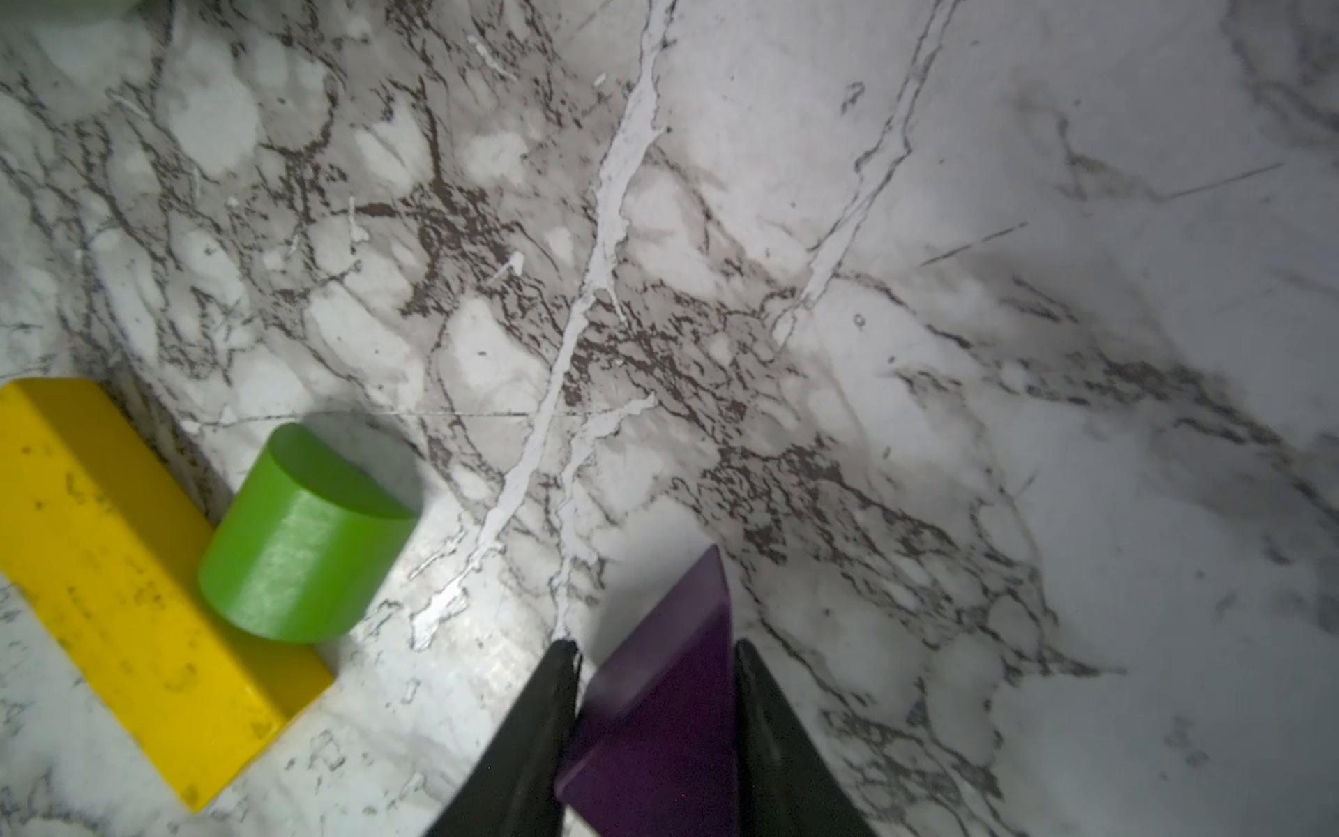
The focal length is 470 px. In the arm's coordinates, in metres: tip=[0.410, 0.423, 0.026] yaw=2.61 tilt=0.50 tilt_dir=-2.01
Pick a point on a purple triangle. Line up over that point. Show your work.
Purple triangle: pixel (672, 709)
Going straight down, the gripper lands at: (657, 675)
Error right in the image ≈ 0.005 m
Error up in the image ≈ 0.006 m (measured parallel to the ground, though from here the point appears below the landing spot)
Image right, in the arm's axes = (cos(yaw), sin(yaw)) = (cos(2.61), sin(2.61)) = (-0.862, 0.507)
Image up, in the arm's axes = (-sin(yaw), cos(yaw)) = (-0.507, -0.862)
Move = error right × image right + error up × image up = 0.005 × (-0.862, 0.507) + 0.006 × (-0.507, -0.862) = (-0.007, -0.003) m
Target = tip + move = (0.410, 0.423) + (-0.007, -0.003) = (0.403, 0.420) m
Length of the move = √((-0.007)² + (-0.003)²) = 0.008 m
Lined up before the move (within 0.02 m)? 0.008 < 0.02, so yes
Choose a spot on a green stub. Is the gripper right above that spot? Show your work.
Green stub: pixel (303, 536)
Going straight down, the gripper lands at: (657, 675)
Error right in the image ≈ -0.069 m
Error up in the image ≈ 0.027 m
Image right, in the arm's axes = (cos(yaw), sin(yaw)) = (cos(2.61), sin(2.61)) = (-0.862, 0.507)
Image up, in the arm's axes = (-sin(yaw), cos(yaw)) = (-0.507, -0.862)
Move = error right × image right + error up × image up = -0.069 × (-0.862, 0.507) + 0.027 × (-0.507, -0.862) = (0.046, -0.058) m
Target = tip + move = (0.410, 0.423) + (0.046, -0.058) = (0.456, 0.365) m
Length of the move = √(0.046² + (-0.058)²) = 0.074 m
Lined up (within 0.02 m)? 0.074 ≥ 0.02, so no
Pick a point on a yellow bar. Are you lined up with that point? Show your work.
Yellow bar: pixel (124, 566)
Going straight down, the gripper lands at: (657, 675)
Error right in the image ≈ -0.109 m
Error up in the image ≈ 0.019 m
Image right, in the arm's axes = (cos(yaw), sin(yaw)) = (cos(2.61), sin(2.61)) = (-0.862, 0.507)
Image up, in the arm's axes = (-sin(yaw), cos(yaw)) = (-0.507, -0.862)
Move = error right × image right + error up × image up = -0.109 × (-0.862, 0.507) + 0.019 × (-0.507, -0.862) = (0.084, -0.072) m
Target = tip + move = (0.410, 0.423) + (0.084, -0.072) = (0.494, 0.351) m
Length of the move = √(0.084² + (-0.072)²) = 0.111 m
Lined up (within 0.02 m)? 0.111 ≥ 0.02, so no
